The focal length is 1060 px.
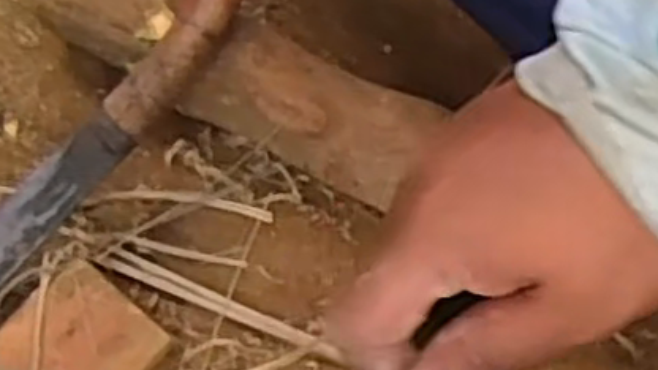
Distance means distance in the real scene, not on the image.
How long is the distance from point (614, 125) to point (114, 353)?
0.442 m

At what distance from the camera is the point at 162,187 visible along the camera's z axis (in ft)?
2.378

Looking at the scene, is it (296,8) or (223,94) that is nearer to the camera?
(223,94)

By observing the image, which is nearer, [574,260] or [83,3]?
[574,260]

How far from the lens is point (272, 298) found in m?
0.705

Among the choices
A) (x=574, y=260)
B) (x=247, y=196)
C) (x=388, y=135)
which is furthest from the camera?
(x=247, y=196)

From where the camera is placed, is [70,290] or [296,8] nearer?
[70,290]

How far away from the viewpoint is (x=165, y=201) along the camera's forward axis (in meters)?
0.720

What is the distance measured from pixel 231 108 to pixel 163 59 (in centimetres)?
5.5

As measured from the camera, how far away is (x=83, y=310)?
0.661 metres

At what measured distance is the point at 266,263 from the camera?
2.331ft

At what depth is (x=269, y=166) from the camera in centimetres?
72.4

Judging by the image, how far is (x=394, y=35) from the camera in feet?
2.470

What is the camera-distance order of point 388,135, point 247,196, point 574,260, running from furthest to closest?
point 247,196
point 388,135
point 574,260

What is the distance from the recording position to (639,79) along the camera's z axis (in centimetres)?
28.5

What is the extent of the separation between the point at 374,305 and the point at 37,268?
0.415 meters

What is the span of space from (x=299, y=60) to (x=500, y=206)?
15.53 inches

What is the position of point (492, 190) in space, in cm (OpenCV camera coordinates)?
(4.5, 0.2, 29.1)

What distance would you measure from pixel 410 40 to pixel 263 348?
23.9cm

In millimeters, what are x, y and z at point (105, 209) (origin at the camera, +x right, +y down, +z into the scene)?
(-151, 16, 715)

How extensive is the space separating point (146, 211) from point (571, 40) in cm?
46.2

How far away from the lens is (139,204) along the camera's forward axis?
719 mm

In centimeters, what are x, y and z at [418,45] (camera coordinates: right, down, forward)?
(6.3, -9.9, 75.0)
